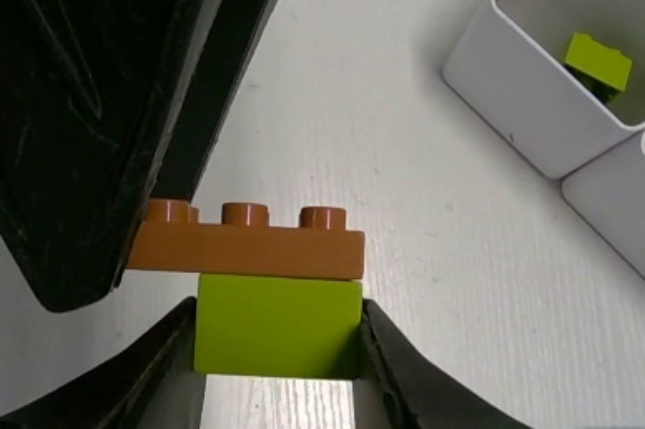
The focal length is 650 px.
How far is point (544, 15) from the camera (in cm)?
34.1
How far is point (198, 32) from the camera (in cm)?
10.4
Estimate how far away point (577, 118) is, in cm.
31.2
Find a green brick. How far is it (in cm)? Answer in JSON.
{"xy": [261, 325], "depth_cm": 12.5}
